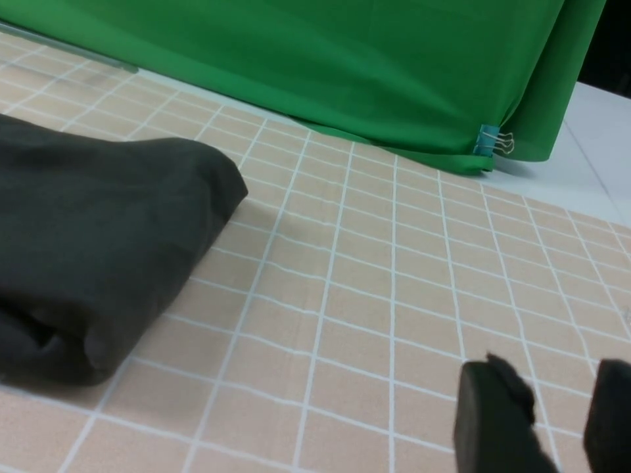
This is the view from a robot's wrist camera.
Operator: Find the depth of the clip located at (490, 141). Report lengths in cm. Tell me briefly.
Robot: Close to 63.8 centimetres.
Operator: Seen from the camera, which is farther off, the surface at (206, 276) or the surface at (530, 231)? Tell me briefly.
Robot: The surface at (530, 231), by depth.
Operator: Estimate depth: the surface at (204, 100). Report lengths in cm. Tell me briefly.
Robot: Looks like 62.6 centimetres.
Operator: What's the distance from my viewpoint to the surface at (63, 161) in cm? Answer in a sentence.
Robot: It's roughly 38.2 centimetres from the lens.
Operator: What's the spatial distance between the clip located at (490, 141) and the surface at (206, 276) in cm? Answer in a sentence.
Robot: It comes to 38.4 centimetres.
Operator: What distance separates the surface at (204, 100) from the surface at (518, 351) in cm? Tell me briefly.
Robot: Straight line: 40.4 centimetres.
Operator: What is the distance between the camera and the surface at (380, 313) in cm? Answer in a sentence.
Robot: The camera is 39.7 centimetres from the surface at (380, 313).
